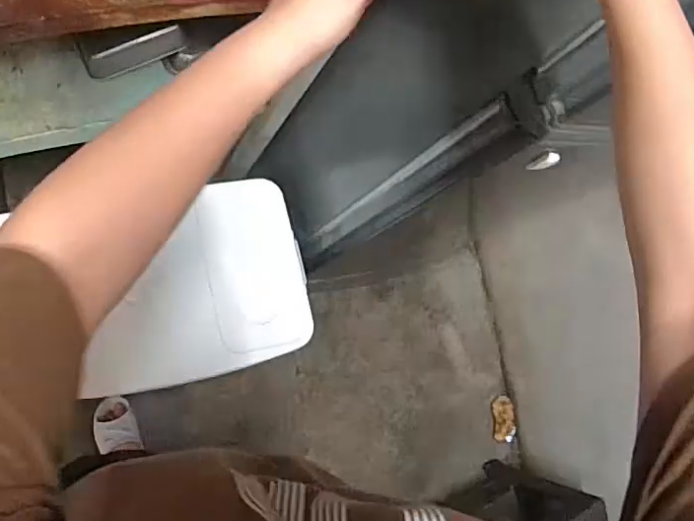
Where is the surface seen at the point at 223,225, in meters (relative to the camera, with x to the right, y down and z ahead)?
(-0.231, -0.065, 1.122)

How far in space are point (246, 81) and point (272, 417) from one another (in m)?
1.251

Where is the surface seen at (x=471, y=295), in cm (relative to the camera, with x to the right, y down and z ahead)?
(38.5, 10.7, 184.9)

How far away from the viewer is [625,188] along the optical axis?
13.19 inches

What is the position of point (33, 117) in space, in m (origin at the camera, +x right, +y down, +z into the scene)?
(-0.501, -0.230, 0.868)

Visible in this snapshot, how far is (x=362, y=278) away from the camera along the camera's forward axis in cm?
171.0

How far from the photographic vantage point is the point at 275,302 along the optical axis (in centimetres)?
113.0

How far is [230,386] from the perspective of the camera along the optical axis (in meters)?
1.463

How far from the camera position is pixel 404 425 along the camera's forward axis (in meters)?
1.688

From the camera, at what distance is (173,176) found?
14.41 inches

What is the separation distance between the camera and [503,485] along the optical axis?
6.100 feet

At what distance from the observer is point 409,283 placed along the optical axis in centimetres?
175.7

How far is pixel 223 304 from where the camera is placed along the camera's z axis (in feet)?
3.602
